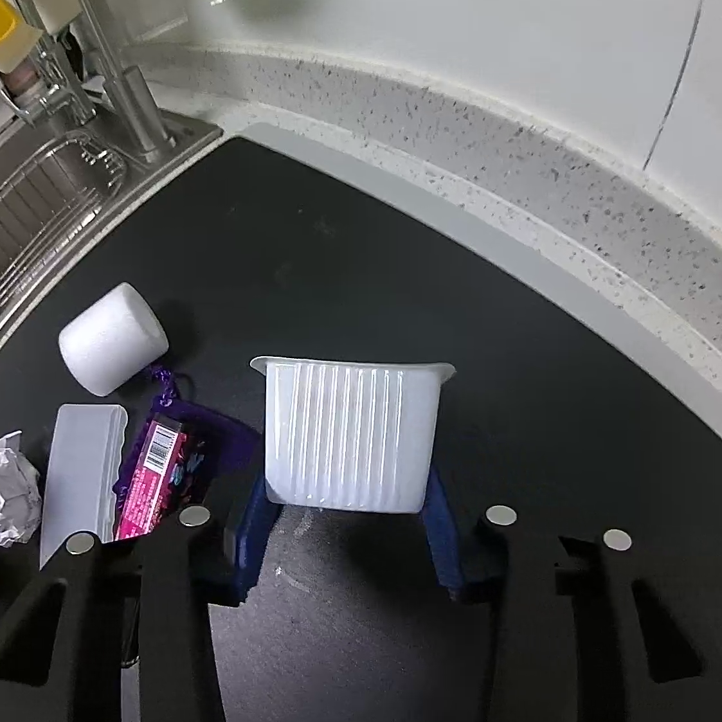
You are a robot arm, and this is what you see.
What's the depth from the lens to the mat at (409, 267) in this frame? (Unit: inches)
8in
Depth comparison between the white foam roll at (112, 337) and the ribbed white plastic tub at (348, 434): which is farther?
the white foam roll
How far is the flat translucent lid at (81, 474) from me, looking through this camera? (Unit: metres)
0.16m
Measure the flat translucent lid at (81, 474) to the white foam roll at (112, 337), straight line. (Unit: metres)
0.08m
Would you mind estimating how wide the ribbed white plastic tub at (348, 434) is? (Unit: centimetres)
4cm
